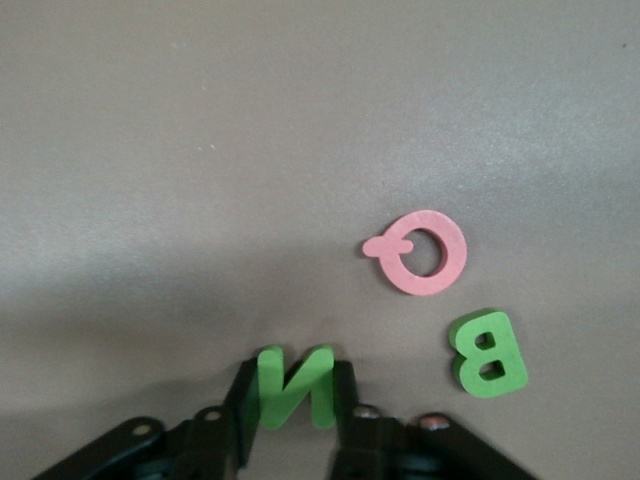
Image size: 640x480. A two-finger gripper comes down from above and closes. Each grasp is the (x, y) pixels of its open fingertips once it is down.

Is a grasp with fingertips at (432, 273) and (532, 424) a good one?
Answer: No

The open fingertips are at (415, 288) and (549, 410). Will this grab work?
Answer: No

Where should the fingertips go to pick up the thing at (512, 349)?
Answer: [[423, 360], [542, 340]]

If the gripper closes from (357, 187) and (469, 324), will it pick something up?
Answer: No

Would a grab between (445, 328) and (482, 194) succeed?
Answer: No

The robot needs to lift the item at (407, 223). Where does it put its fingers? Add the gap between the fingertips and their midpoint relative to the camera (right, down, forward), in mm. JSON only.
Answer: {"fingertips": [[402, 317], [435, 183]], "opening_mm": 54, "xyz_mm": [38, 4, 152]}

